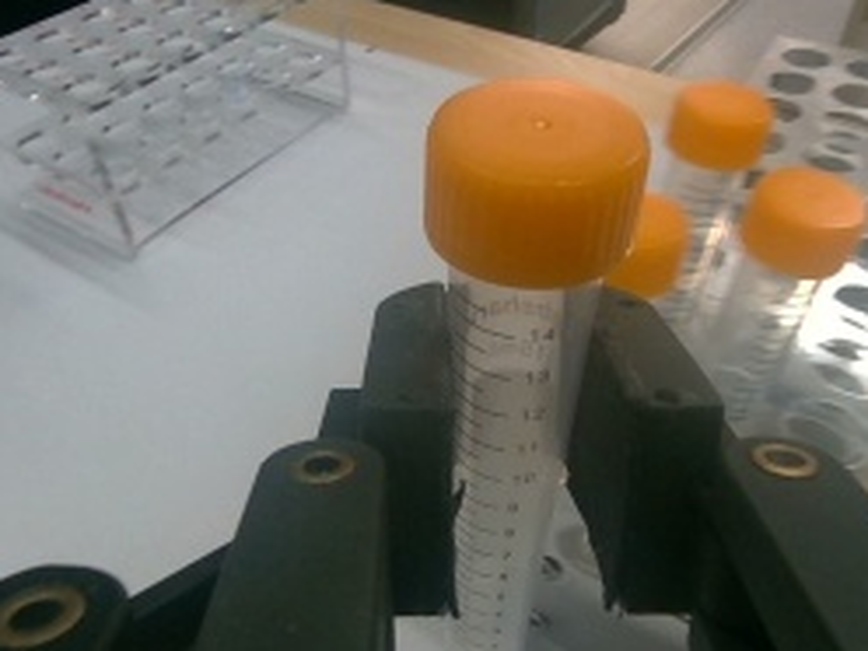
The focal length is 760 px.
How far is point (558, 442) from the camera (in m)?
0.09
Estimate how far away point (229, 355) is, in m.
0.29
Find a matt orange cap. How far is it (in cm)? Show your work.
Position in the image: (803, 225)
Opposite edges: (754, 197), (855, 247)
Size in the image = √((855 − 754)² + (247 − 197)²) = 113 px
Actual size ≈ 1.9 cm
Depth = focal length × actual size ÷ size in the image = 760 × 1.9 ÷ 113 = 12.8 cm
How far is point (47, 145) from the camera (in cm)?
32.0
